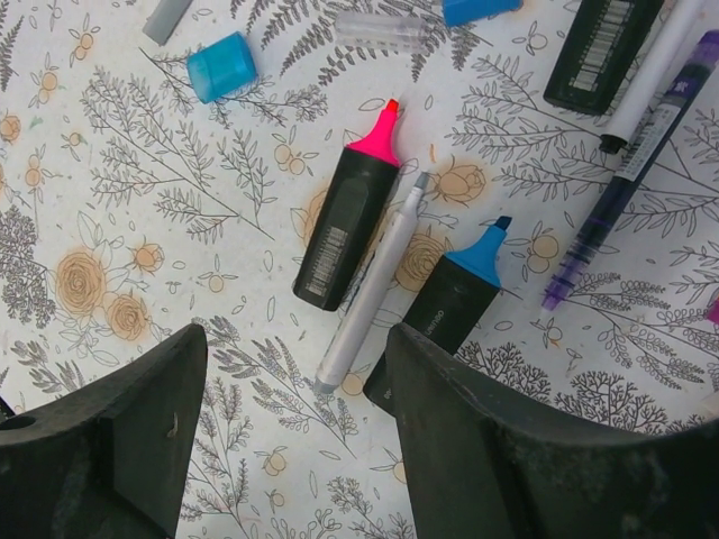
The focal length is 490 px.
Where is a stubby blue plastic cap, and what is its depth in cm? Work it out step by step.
Location: (221, 70)
Opposite edges: (191, 82), (250, 53)
Apparent size = √((250 - 191)² + (82 - 53)²) = 66 px
Real size ≈ 3.3 cm
Depth = focal length × real size / apparent size = 490 × 3.3 / 66 = 24.5 cm
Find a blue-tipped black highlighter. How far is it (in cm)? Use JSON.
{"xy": [463, 285], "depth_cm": 20.1}
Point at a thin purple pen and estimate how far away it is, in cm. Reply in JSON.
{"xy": [715, 44], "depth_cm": 17.5}
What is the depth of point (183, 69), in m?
0.266
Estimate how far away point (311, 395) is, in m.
0.245
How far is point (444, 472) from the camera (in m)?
0.091
